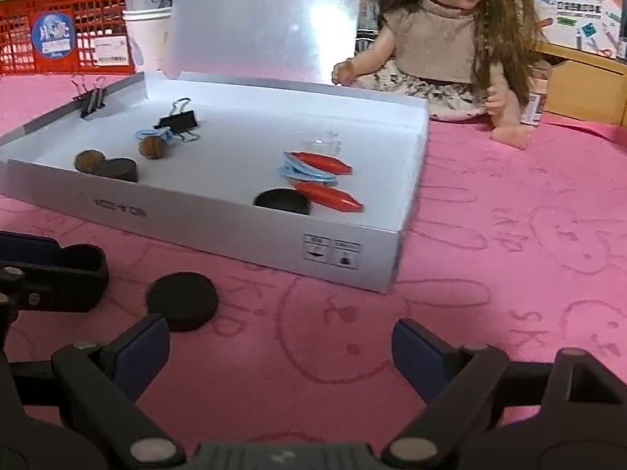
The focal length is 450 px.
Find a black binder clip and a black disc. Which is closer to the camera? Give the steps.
Black binder clip: pixel (182, 121), depth ≈ 37.2 cm
Black disc: pixel (185, 299), depth ≈ 19.6 cm
Compare the depths: 19.6 < 37.2
Answer: black disc
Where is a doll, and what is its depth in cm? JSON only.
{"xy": [454, 42], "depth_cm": 40.3}
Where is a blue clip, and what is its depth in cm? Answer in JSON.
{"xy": [294, 169], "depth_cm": 29.4}
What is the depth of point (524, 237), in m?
0.255
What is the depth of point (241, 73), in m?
0.493
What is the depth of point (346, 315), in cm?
19.9
